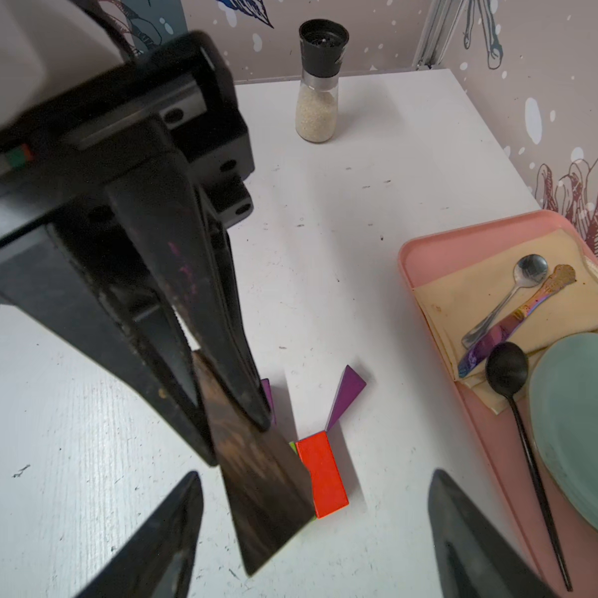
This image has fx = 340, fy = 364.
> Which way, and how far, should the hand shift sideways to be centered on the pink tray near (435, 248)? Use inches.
Right 6.0 inches.
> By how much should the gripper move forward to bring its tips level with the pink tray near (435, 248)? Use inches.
14.2 inches.
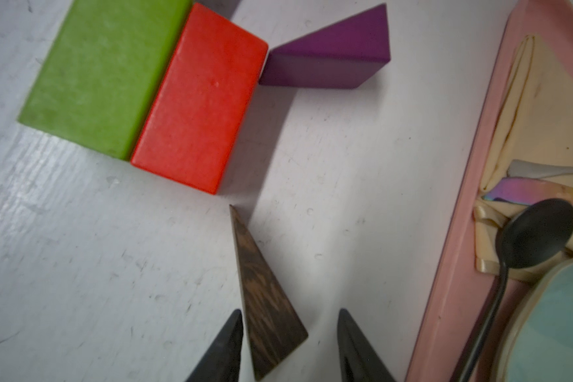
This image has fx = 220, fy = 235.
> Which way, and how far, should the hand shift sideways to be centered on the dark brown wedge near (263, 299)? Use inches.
Left 0.4 inches.
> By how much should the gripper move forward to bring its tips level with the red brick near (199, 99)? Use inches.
0.9 inches.
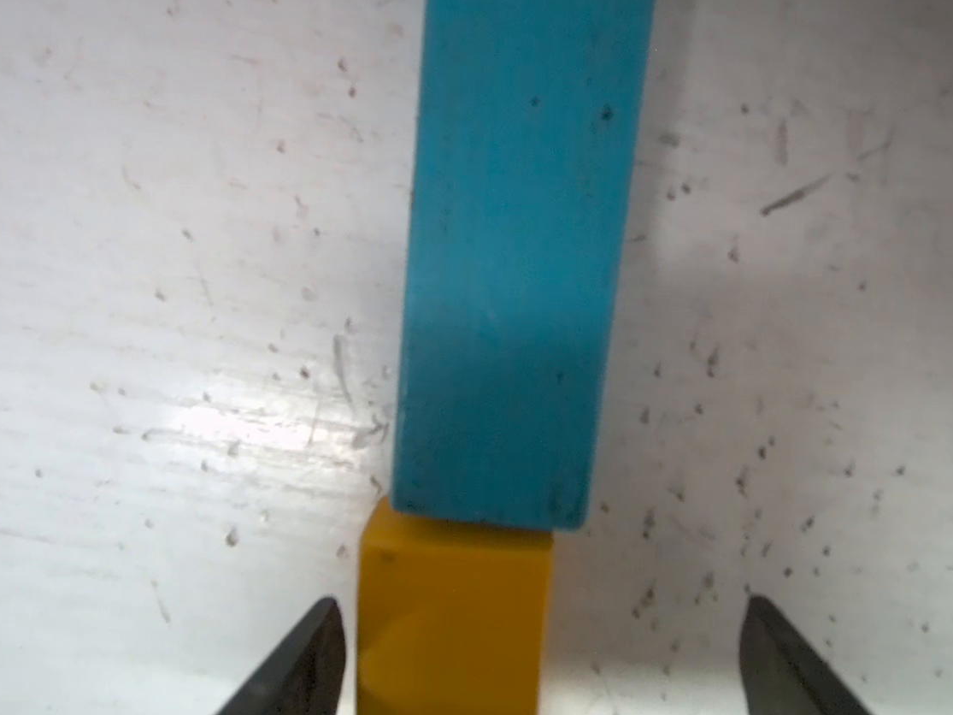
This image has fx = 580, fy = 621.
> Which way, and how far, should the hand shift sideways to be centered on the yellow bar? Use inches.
Left 0.6 inches.
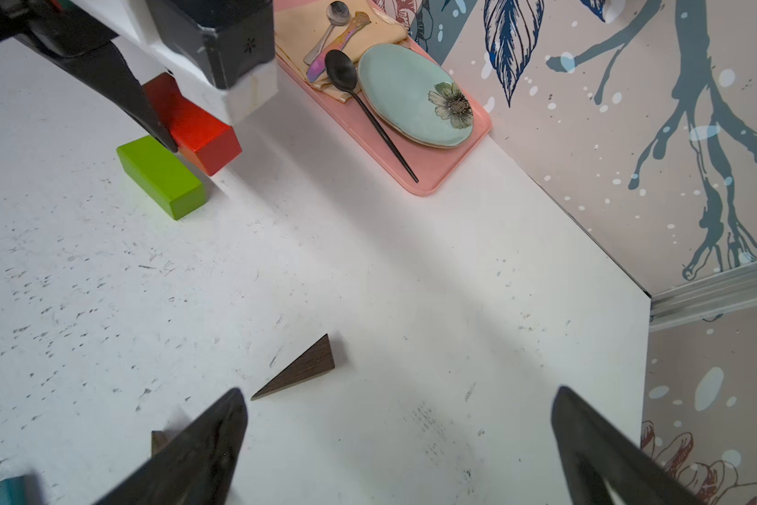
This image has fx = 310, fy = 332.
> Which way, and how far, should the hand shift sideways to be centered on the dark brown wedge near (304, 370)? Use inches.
Left 2.9 inches.
